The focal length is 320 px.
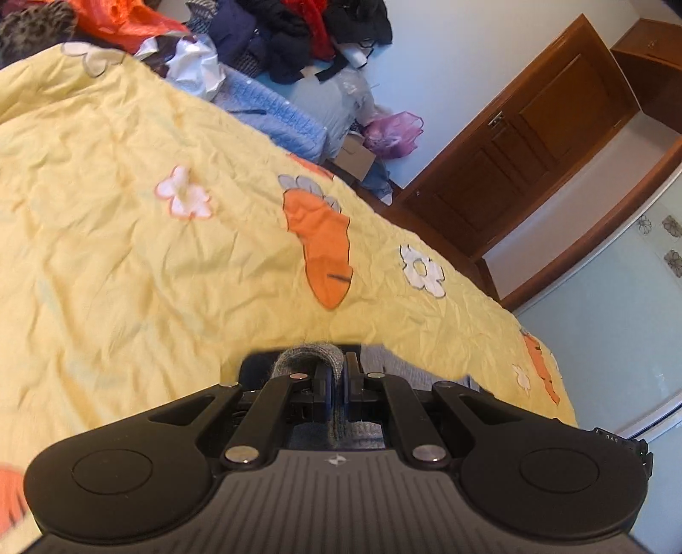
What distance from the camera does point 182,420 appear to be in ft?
0.24

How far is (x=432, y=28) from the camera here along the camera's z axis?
4.613 ft

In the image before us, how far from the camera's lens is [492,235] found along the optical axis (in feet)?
7.70

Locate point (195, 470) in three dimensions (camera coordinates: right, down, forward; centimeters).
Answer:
(-2.8, 3.7, 5.1)

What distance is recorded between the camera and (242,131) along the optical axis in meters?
0.39

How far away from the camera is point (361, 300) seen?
13.36 inches

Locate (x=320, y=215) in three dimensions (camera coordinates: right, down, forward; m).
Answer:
(-0.019, -0.082, 0.376)

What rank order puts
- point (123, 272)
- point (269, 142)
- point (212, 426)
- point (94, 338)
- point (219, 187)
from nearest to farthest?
1. point (212, 426)
2. point (94, 338)
3. point (123, 272)
4. point (219, 187)
5. point (269, 142)

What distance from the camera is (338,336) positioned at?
29.4 cm

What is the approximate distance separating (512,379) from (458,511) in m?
0.53

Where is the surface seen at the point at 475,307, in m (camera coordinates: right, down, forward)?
(0.244, 0.040, 0.520)

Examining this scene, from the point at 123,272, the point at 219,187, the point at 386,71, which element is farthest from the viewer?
the point at 386,71

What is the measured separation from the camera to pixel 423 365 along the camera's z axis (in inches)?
13.65

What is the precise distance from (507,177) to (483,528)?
8.045ft

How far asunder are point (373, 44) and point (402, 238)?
1602 mm

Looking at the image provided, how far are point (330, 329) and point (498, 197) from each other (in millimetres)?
2306

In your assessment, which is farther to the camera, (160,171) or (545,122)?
(545,122)

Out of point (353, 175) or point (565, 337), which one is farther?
point (353, 175)

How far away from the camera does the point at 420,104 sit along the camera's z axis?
1771 millimetres

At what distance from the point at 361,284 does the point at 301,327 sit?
0.11m

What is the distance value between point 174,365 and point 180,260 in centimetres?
8.4

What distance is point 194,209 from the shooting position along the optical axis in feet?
0.84

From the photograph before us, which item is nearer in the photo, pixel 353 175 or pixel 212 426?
pixel 212 426
